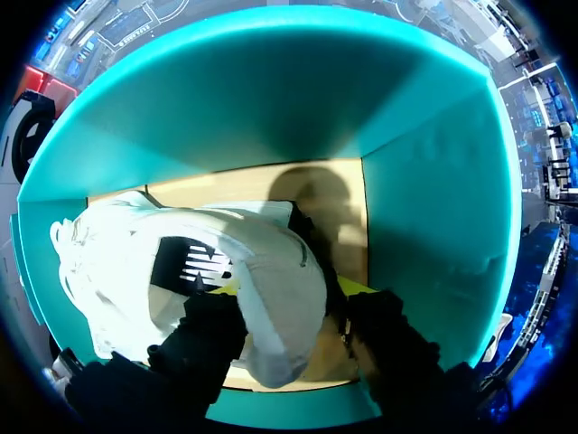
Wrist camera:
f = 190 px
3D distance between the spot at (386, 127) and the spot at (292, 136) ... 5 cm
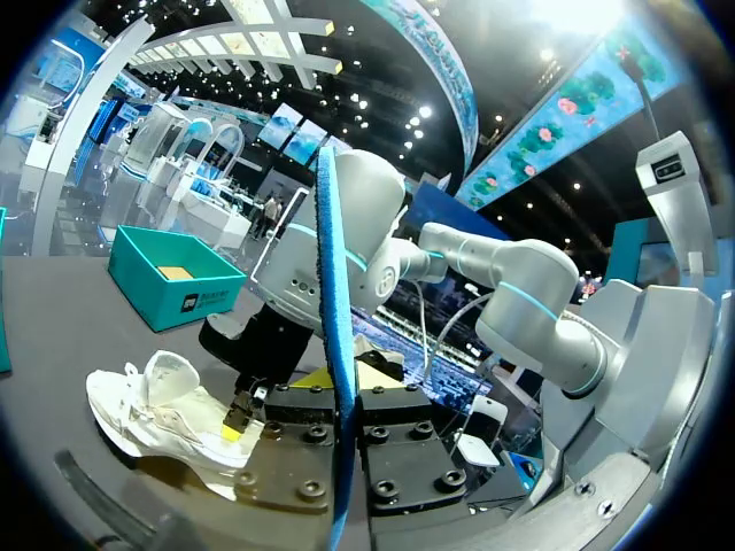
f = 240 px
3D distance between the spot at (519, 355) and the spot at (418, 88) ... 506 cm
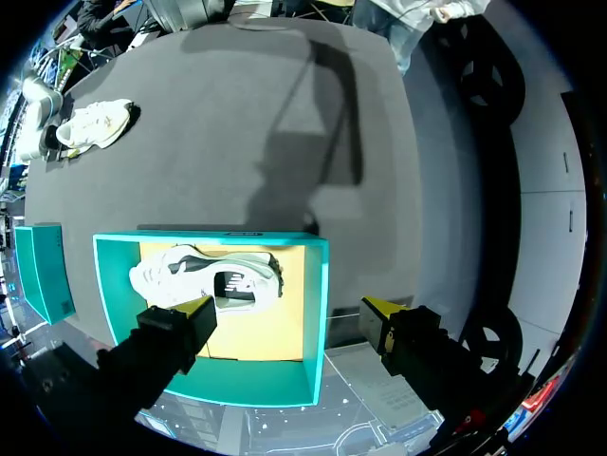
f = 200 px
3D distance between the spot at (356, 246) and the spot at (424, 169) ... 27 cm
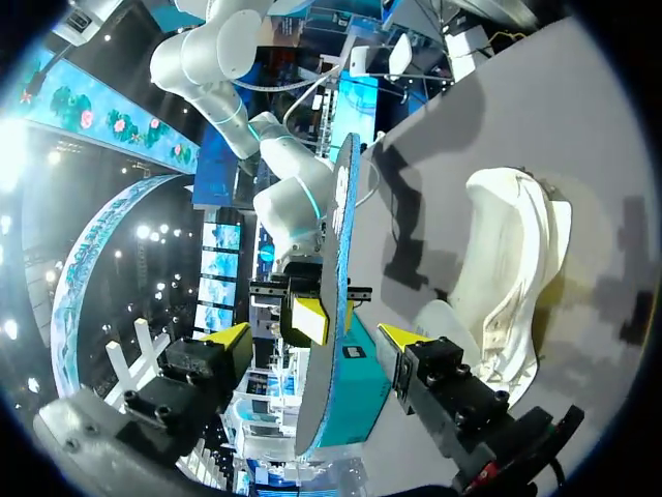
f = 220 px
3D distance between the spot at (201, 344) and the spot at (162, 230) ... 610 cm
